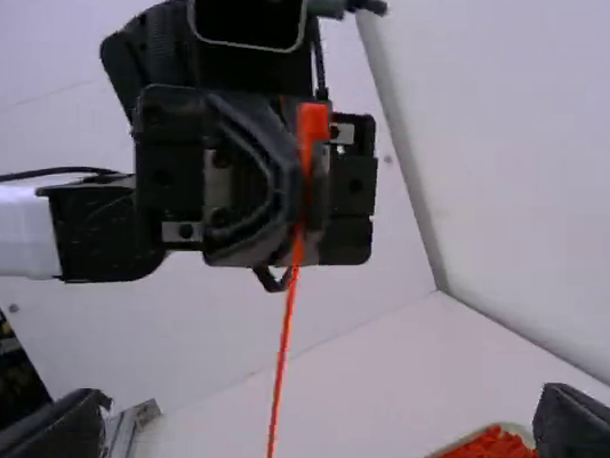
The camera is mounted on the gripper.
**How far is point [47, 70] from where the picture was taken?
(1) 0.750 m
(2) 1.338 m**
(1)

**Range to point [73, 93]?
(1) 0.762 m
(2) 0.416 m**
(1)

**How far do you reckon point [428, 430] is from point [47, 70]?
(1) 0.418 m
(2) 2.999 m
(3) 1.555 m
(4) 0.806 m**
(4)

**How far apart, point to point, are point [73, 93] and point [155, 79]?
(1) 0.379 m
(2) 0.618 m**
(2)

